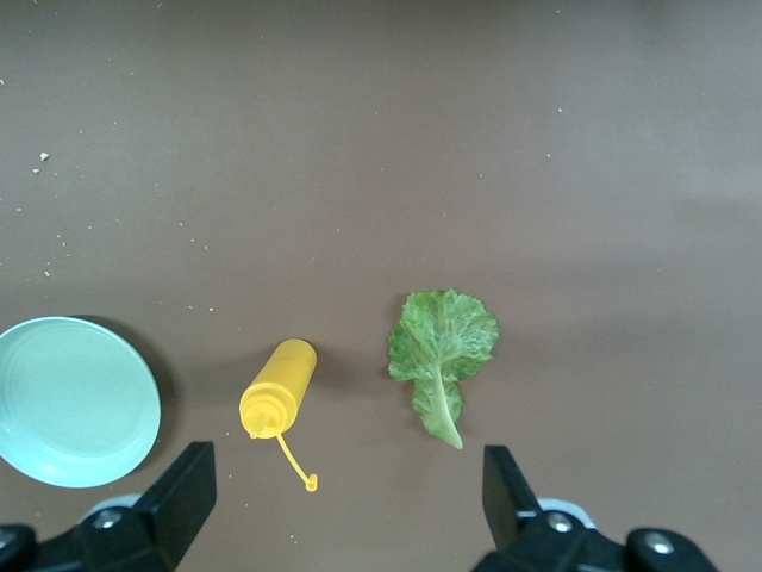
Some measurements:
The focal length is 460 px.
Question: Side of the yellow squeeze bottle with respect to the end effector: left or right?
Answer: Left

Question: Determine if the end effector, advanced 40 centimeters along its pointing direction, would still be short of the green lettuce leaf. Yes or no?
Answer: No

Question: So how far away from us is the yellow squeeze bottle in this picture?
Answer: 36.7 centimeters

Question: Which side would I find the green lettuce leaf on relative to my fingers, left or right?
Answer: Right

